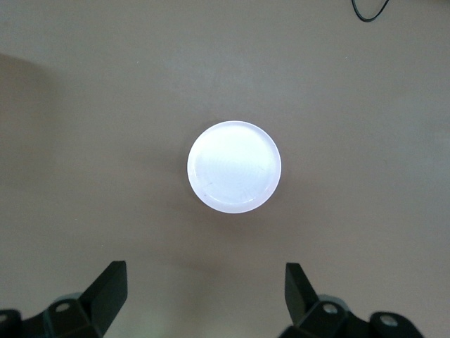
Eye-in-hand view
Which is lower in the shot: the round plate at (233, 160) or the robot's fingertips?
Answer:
the robot's fingertips
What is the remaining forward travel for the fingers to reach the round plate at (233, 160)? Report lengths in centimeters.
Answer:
approximately 39.2 cm
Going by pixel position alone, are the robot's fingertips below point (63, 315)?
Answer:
no
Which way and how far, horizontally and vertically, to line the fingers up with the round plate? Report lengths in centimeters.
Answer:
2.9 cm to the right / 3.5 cm up
